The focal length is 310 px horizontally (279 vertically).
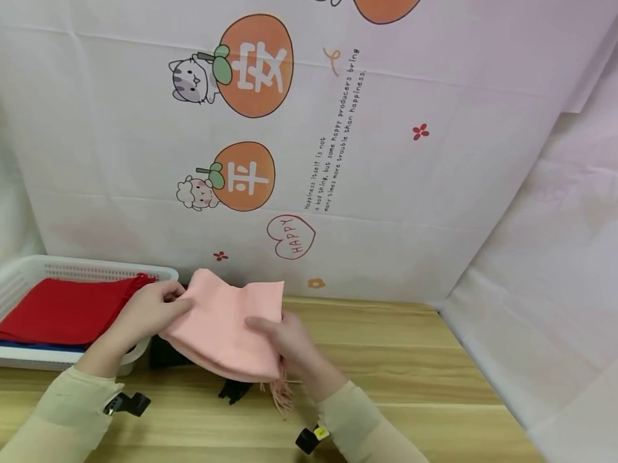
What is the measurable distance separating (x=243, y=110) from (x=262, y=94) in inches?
1.72

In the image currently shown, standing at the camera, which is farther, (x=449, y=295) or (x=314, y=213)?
(x=449, y=295)

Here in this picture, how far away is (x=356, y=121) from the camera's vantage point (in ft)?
1.86

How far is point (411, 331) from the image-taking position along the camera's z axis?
787 millimetres

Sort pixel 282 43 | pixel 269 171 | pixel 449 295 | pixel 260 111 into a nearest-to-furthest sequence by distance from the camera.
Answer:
pixel 282 43, pixel 260 111, pixel 269 171, pixel 449 295

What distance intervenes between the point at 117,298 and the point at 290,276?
15.46 inches

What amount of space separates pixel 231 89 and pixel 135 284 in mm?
460

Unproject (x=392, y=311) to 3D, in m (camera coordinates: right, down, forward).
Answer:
(0.216, 0.236, 0.844)

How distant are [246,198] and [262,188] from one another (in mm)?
41

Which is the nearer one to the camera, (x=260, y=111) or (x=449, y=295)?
(x=260, y=111)

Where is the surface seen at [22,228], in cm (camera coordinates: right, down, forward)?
(-61.8, -0.6, 59.3)

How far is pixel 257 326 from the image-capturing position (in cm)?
51.1

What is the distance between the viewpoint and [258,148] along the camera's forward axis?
567 millimetres

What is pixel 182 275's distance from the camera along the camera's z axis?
72.6 centimetres

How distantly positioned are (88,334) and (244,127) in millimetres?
508

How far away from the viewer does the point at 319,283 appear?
2.617ft

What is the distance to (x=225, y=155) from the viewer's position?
563 millimetres

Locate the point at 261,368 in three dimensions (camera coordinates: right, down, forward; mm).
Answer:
(-79, 251, 497)

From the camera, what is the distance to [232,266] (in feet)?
2.40

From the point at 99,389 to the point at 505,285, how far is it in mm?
803

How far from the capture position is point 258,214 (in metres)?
0.65

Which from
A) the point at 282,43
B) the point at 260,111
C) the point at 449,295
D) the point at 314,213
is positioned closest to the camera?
the point at 282,43

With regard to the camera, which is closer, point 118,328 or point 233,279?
point 118,328
